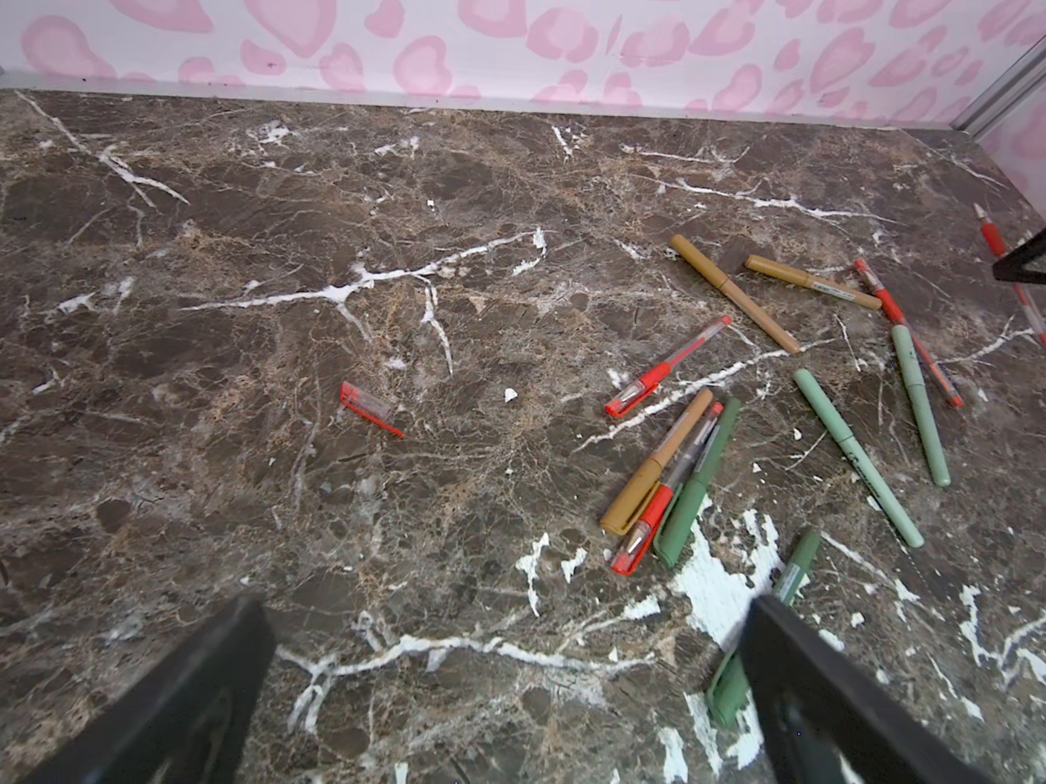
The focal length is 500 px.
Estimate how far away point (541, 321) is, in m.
0.392
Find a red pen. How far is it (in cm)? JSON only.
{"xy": [862, 269], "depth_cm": 49.4}
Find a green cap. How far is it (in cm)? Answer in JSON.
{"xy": [684, 507], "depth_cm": 33.2}
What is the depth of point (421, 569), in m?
0.291
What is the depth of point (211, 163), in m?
0.398
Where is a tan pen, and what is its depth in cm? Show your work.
Pixel: (679, 243)
Edge pixels: (673, 237), (798, 353)
Size in pixels = sqrt((798 - 673)^2 + (353 - 237)^2) = 171 px
Physical size ≈ 14.1 cm
Depth = focal length * physical size / size in pixels = 500 * 14.1 / 171 = 41.2 cm
